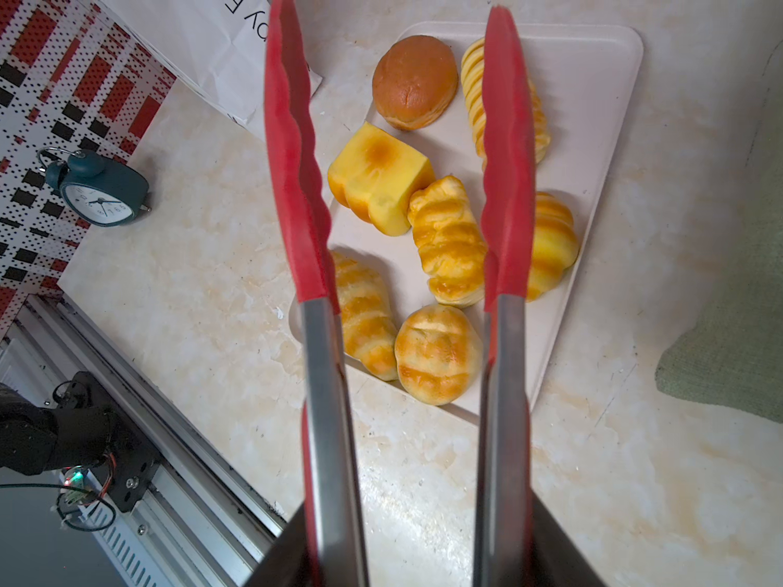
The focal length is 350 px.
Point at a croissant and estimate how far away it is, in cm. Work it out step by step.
Location: (449, 239)
Opposite edges: (430, 185), (470, 304)
Size in the image = sqrt((470 - 430)**2 + (304 - 185)**2) = 126 px
Real size ~ 11.3 cm
Distance from the camera = focal length * real size / size in the image = 350 * 11.3 / 126 = 31.4 cm
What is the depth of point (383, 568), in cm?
30.8
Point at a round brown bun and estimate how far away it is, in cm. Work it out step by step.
Location: (414, 83)
Opposite edges: (386, 53), (445, 109)
Size in the image = sqrt((445 - 386)**2 + (109 - 53)**2) = 81 px
Real size ~ 8.5 cm
Distance from the camera = focal length * real size / size in the image = 350 * 8.5 / 81 = 36.7 cm
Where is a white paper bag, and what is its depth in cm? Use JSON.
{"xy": [205, 37], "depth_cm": 35.2}
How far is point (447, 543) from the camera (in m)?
0.296
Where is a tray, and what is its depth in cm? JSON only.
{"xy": [584, 61], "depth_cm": 35.5}
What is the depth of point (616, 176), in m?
0.320
